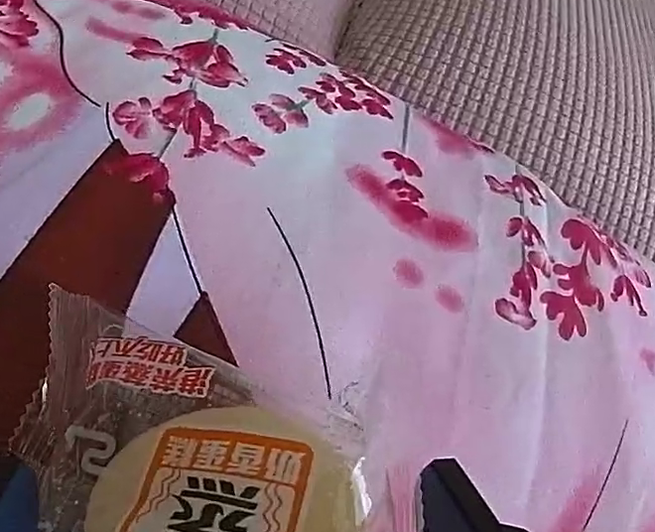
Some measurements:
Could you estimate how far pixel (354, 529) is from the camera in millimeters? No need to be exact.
About 94 mm

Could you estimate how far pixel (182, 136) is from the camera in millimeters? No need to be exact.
About 181 mm

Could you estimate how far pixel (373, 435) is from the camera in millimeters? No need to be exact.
About 161 mm

